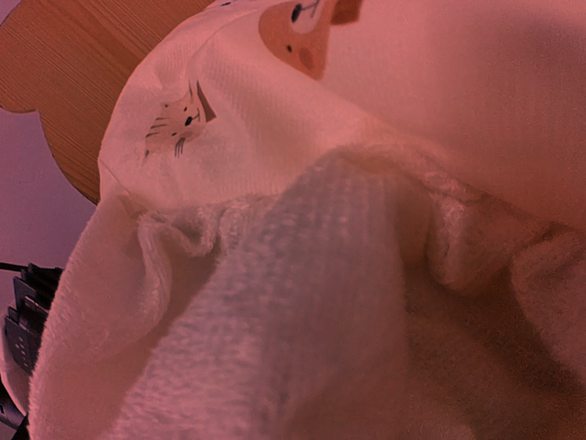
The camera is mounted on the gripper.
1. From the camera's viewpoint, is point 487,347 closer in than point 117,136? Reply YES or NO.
YES
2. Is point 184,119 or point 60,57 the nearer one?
point 184,119
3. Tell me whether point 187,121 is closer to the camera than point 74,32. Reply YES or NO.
YES
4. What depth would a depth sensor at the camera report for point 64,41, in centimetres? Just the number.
14.4
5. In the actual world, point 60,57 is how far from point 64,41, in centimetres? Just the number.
1.1
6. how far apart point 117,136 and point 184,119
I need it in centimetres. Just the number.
3.7
